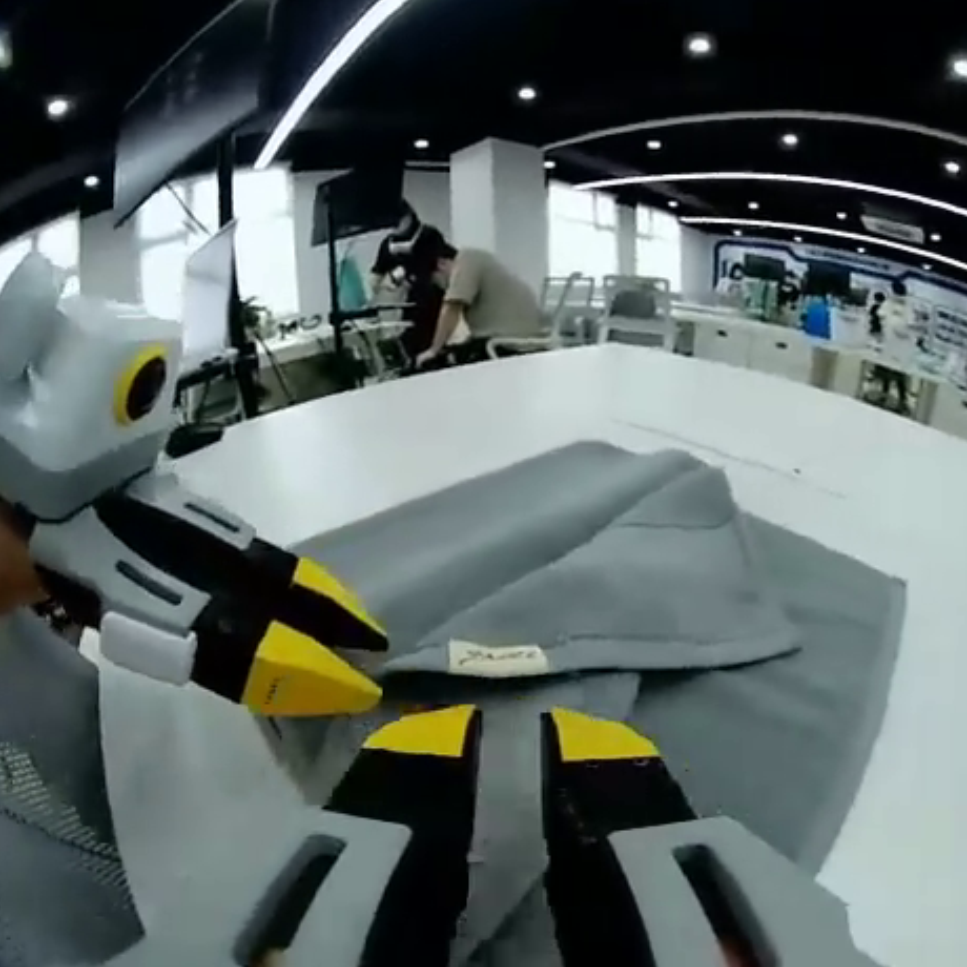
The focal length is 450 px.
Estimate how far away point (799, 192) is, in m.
3.257
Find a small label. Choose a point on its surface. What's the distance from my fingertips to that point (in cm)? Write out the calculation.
Where the fingertips would meet: at (539, 682), depth ≈ 12.8 cm
Small label: at (467, 659), depth ≈ 17.4 cm
Forward = object depth - fingertip depth = 17.4 - 12.8 = 4.6 cm
Right of the fingertips ≈ -2.5 cm
Down from the fingertips ≈ 1.0 cm
Total distance = √(forward² + right² + down²) = √(4.6² + (-2.5)² + 1.0²) = 5.3 cm
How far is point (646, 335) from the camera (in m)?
2.356
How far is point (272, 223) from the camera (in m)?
3.014
